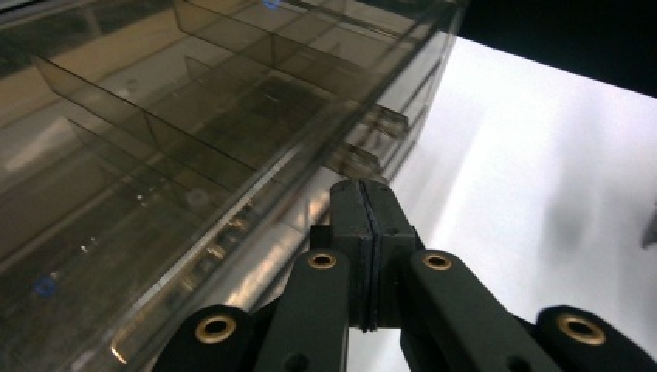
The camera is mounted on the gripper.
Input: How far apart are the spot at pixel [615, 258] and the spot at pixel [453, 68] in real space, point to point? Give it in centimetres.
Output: 20.2
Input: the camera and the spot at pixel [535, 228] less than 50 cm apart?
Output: Yes.
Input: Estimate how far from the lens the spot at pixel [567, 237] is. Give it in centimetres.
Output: 20.7
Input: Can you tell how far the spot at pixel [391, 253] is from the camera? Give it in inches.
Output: 3.1
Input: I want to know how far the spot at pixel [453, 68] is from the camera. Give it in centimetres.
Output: 31.8
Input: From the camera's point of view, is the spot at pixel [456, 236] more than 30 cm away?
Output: No.
